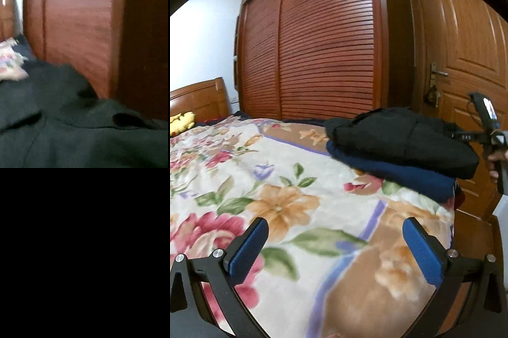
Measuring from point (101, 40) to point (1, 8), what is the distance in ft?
5.415

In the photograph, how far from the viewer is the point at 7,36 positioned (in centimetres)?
188.7

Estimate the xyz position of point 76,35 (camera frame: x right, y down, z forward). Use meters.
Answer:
(-0.030, -0.166, 0.703)

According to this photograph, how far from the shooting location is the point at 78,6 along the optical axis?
2.149ft

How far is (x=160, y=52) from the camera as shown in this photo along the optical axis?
0.515m

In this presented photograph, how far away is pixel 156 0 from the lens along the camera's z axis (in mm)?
449

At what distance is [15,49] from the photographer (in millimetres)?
1357

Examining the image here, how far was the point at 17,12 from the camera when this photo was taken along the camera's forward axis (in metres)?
1.933

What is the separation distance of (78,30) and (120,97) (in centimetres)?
29.0

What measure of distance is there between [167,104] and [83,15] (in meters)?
0.380

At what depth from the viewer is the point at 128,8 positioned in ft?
1.437

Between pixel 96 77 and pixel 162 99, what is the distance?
207mm

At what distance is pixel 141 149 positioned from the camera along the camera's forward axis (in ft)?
0.398

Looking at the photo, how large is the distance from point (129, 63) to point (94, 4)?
0.664 feet

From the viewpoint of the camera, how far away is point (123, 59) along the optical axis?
488 millimetres

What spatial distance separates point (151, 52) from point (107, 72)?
0.407ft

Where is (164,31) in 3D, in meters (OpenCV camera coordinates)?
(0.199, -0.143, 0.493)

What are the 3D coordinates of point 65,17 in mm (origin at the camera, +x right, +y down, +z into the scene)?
(-82, -265, 784)
